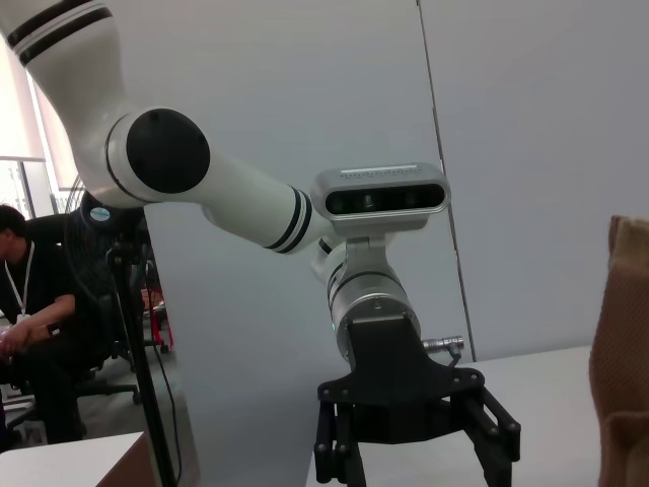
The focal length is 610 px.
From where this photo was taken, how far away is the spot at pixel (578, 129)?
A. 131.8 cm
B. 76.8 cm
B

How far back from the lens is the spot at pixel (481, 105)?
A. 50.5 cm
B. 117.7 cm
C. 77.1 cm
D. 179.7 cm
C

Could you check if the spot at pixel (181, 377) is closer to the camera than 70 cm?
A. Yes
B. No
B

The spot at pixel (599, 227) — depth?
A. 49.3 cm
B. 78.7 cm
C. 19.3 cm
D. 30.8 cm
B

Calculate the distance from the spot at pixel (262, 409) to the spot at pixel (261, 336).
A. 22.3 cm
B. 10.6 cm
B

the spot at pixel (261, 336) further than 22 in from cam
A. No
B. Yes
B

